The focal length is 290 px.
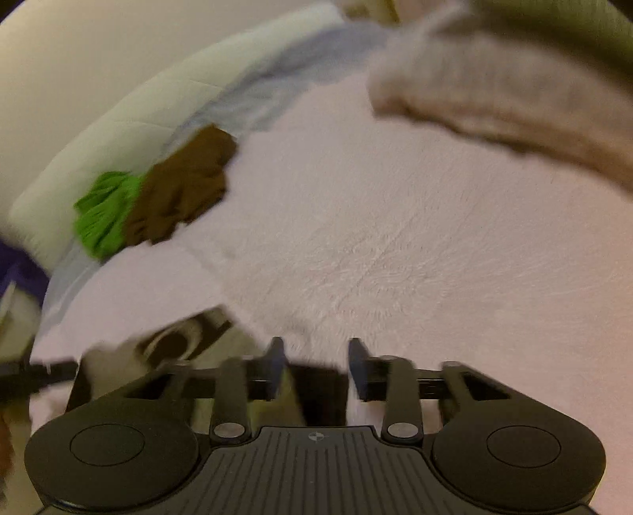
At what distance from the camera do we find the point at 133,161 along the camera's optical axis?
660 mm

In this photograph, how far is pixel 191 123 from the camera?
0.671 m

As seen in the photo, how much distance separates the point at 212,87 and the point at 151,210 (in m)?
0.453

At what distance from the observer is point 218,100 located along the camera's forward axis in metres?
0.669

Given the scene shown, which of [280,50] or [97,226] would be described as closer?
[97,226]

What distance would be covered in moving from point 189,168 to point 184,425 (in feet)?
1.605

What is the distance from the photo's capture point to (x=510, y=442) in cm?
4.7

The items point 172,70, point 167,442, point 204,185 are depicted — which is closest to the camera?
point 167,442

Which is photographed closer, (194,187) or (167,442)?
(167,442)

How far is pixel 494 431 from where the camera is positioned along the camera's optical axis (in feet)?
0.169

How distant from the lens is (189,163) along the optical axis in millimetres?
452

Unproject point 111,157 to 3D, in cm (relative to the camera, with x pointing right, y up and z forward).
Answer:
(-58.9, 32.8, 62.6)

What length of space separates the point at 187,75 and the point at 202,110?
12.5 cm

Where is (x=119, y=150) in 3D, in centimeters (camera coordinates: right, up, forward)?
(-56.1, 34.6, 62.7)

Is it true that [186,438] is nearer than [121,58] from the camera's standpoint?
Yes

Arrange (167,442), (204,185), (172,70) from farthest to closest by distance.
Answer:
(172,70), (204,185), (167,442)

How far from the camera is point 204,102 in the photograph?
66.5 cm

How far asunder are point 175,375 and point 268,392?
0.031 metres

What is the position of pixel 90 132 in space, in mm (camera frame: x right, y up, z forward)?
(-672, 415, 585)

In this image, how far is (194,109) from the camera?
26.15 inches

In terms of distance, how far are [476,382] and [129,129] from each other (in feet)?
2.955

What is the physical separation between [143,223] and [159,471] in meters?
0.517

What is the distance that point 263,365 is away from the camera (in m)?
0.096
